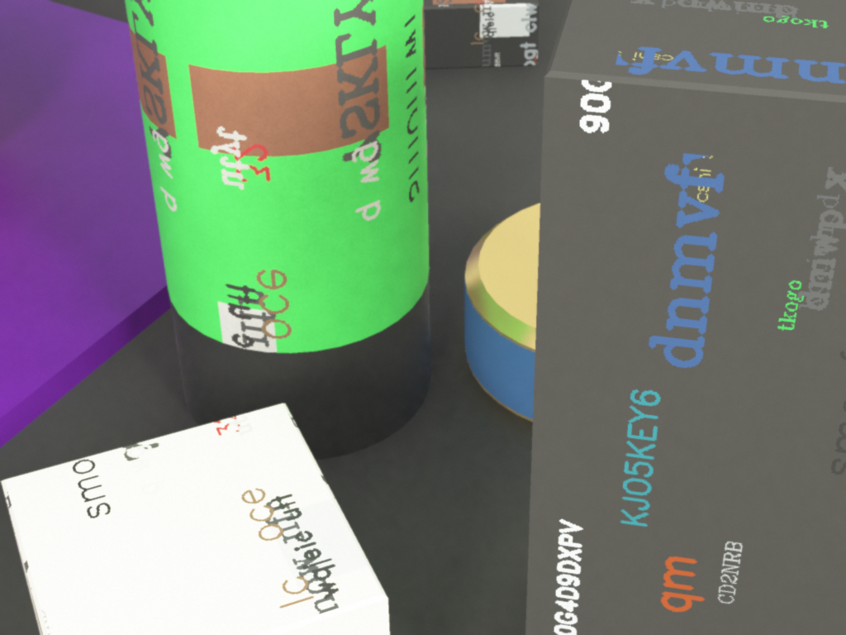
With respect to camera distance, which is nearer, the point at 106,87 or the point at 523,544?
the point at 523,544

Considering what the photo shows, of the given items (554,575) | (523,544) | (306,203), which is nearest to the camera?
(554,575)

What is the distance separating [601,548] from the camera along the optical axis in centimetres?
30.3

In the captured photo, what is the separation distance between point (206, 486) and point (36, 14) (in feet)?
1.224

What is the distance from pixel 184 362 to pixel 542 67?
9.77 inches

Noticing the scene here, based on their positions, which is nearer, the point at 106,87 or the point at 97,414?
the point at 97,414

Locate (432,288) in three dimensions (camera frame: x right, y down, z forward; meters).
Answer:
(0.003, -0.010, 0.502)

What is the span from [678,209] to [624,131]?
0.017 m

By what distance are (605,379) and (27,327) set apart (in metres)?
0.252

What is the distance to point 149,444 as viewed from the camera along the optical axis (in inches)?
13.80

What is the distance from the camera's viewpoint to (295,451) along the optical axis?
348 mm

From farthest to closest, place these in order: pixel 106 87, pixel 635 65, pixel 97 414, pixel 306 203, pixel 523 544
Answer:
pixel 106 87, pixel 97 414, pixel 523 544, pixel 306 203, pixel 635 65

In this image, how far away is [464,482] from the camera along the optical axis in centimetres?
42.8

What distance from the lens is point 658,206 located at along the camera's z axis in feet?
0.827

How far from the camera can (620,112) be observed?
0.243 metres

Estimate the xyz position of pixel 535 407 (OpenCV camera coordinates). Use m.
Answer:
(0.021, 0.017, 0.284)

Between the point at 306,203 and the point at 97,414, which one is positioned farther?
the point at 97,414

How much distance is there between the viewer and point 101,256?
0.504 metres

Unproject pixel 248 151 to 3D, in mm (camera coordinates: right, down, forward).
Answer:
(-43, -41, 374)

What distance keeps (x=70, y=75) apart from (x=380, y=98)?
0.874ft

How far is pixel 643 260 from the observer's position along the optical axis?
10.21 inches

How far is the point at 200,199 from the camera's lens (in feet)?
1.275
